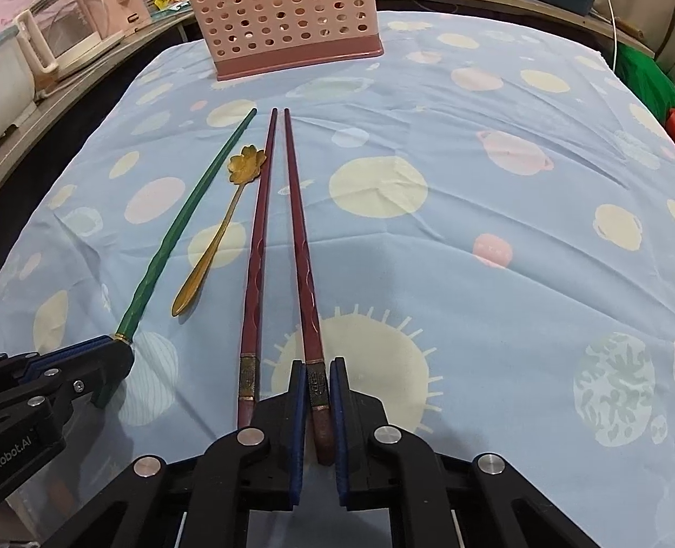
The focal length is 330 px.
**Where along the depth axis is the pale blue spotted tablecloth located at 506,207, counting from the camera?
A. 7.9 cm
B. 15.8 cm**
B

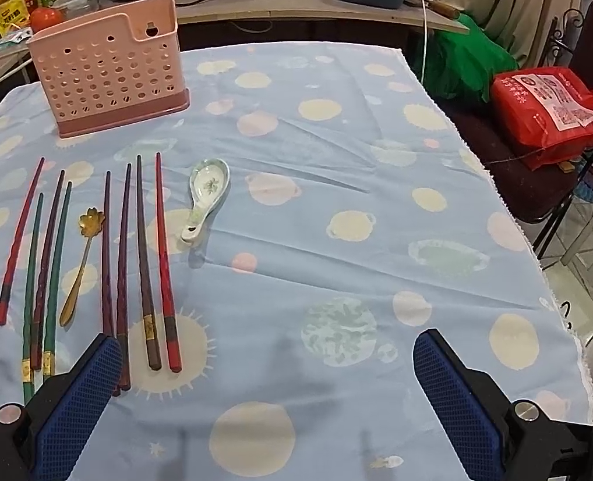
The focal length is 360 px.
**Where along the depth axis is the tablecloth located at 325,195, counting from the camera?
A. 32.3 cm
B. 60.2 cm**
A

